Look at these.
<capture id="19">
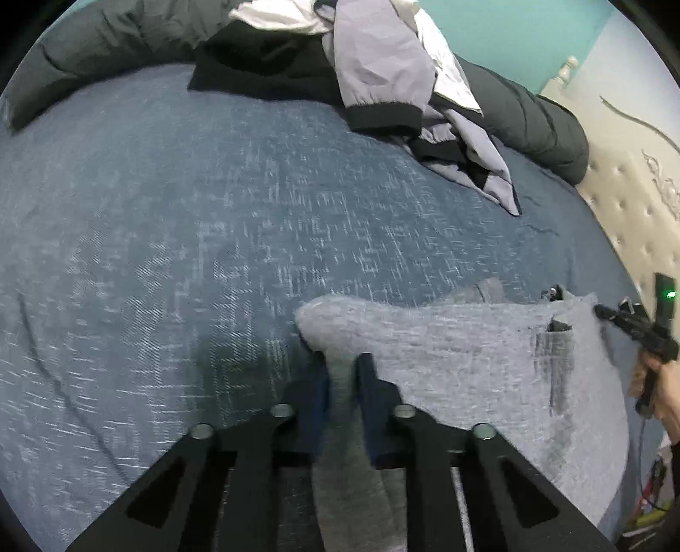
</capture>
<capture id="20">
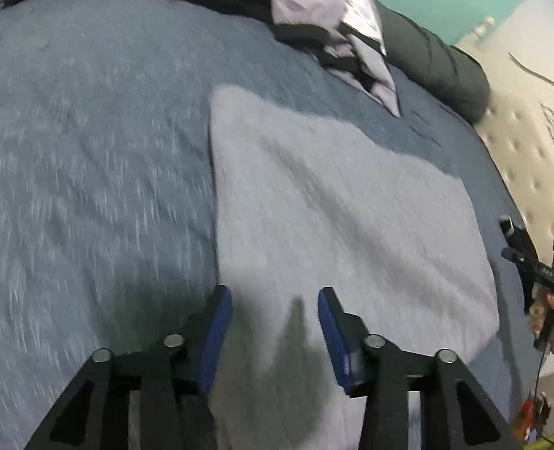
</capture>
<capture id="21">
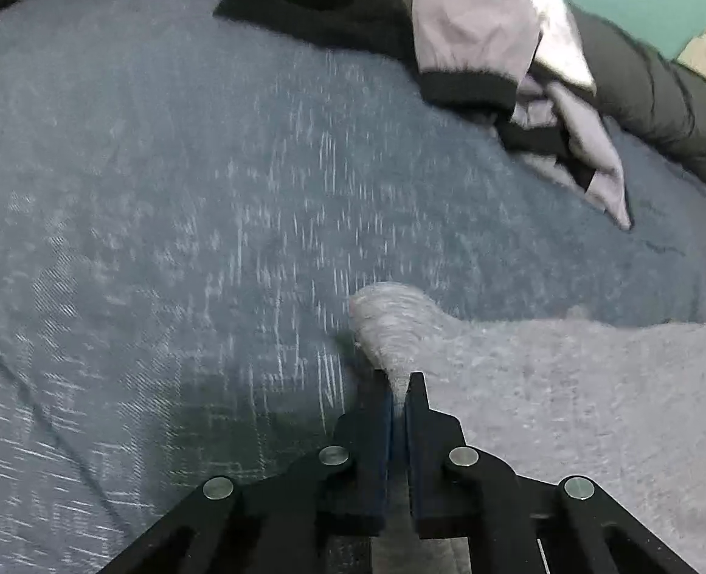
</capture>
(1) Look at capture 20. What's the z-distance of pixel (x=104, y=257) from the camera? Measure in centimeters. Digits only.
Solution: 13
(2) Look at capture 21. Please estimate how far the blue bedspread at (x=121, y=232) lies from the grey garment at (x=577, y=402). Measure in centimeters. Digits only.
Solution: 24
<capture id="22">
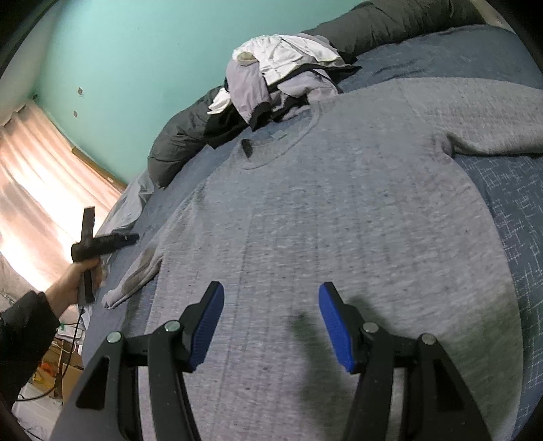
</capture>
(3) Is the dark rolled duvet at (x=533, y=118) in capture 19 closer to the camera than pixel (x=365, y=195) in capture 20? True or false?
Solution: False.
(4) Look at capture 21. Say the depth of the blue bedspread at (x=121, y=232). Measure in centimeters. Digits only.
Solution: 15
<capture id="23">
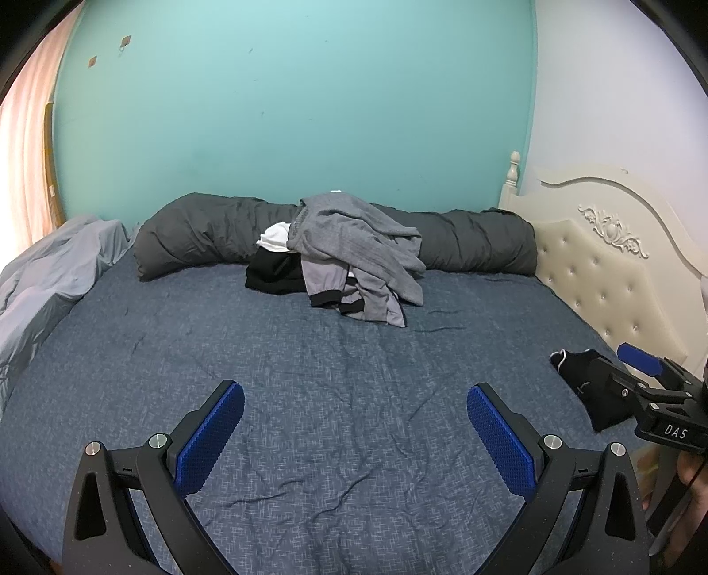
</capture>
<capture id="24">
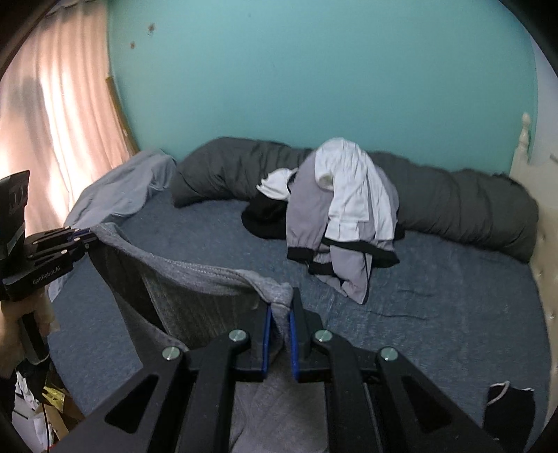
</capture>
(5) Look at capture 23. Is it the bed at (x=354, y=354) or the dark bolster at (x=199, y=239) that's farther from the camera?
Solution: dark bolster
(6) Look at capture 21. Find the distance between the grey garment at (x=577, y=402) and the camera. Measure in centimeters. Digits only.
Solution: 16
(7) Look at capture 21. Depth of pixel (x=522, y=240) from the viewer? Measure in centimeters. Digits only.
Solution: 25
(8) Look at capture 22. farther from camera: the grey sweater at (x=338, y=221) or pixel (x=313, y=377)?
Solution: grey sweater at (x=338, y=221)
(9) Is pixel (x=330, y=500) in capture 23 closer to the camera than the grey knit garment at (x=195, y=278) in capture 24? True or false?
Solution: False.
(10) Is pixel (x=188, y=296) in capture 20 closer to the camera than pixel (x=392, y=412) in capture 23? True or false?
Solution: True.
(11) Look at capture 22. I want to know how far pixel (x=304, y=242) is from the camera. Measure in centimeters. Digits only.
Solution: 19
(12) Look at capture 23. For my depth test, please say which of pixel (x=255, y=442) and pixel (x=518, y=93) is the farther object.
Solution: pixel (x=518, y=93)
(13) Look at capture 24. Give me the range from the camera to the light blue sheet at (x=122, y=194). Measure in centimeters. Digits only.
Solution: 103
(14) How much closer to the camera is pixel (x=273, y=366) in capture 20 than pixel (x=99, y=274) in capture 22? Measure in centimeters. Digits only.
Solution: 21
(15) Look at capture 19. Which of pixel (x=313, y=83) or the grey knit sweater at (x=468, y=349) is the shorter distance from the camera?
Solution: grey knit sweater at (x=468, y=349)
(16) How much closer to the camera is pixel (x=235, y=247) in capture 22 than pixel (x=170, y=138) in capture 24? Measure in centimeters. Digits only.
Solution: 108
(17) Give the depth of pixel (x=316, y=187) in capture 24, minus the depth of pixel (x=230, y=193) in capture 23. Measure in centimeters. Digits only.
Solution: -46
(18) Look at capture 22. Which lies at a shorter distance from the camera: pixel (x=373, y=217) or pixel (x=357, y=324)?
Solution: pixel (x=357, y=324)
